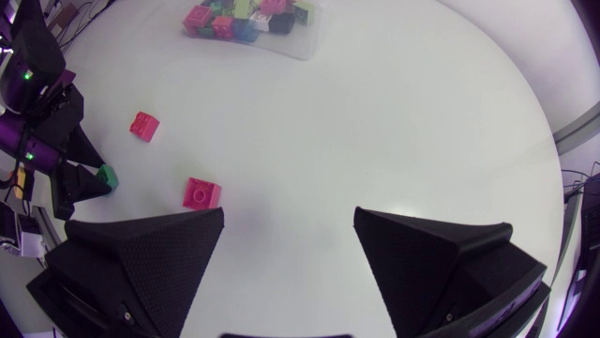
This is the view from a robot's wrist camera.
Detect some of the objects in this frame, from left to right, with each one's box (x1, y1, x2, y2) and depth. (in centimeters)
1. pink toy brick: [129, 112, 159, 142]; 22.6 cm
2. pink toy brick: [183, 177, 221, 210]; 20.2 cm
3. pink toy brick: [183, 6, 212, 36]; 23.6 cm
4. clear plastic container: [183, 0, 324, 60]; 22.4 cm
5. pink toy brick: [212, 16, 233, 39]; 24.9 cm
6. blue toy brick: [232, 19, 260, 42]; 24.8 cm
7. white toy brick: [249, 11, 272, 32]; 22.2 cm
8. black toy brick: [269, 12, 295, 34]; 21.7 cm

